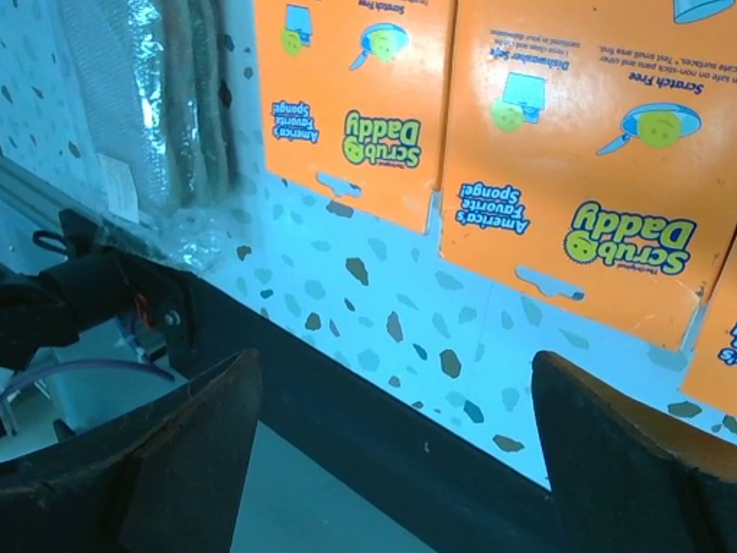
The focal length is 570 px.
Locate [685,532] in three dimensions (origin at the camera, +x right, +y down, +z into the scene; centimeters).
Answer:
(3.9, 3.1, 6.6)

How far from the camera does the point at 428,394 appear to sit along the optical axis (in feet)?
1.131

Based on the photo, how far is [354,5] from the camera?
218 millimetres

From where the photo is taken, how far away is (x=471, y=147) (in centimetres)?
21.1

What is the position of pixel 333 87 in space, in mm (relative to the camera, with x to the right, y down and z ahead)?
(-15, -79, 242)

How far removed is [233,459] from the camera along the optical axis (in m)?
0.125

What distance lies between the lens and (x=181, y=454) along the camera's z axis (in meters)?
0.096

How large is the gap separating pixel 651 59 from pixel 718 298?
76mm

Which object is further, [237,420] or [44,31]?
[44,31]

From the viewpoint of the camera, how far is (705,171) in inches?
6.37

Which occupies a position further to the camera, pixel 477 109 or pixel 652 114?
pixel 477 109

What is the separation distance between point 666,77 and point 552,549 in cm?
27.2

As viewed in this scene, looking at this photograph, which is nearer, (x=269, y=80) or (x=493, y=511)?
(x=269, y=80)

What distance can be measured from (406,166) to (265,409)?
306 mm

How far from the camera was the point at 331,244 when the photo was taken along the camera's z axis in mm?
349

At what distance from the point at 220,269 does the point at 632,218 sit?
33.1 centimetres

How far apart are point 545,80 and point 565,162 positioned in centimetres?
2.8

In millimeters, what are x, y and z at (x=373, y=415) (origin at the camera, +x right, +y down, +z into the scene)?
(4, 95, 386)

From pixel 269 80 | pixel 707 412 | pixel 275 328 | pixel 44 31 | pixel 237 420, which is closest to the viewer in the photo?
pixel 237 420

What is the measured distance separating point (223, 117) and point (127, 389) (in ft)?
1.393

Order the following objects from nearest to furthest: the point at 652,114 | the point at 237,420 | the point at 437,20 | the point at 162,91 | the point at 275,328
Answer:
the point at 237,420 → the point at 652,114 → the point at 437,20 → the point at 162,91 → the point at 275,328

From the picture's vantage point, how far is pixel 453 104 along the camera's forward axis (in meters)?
0.208

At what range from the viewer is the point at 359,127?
9.52 inches
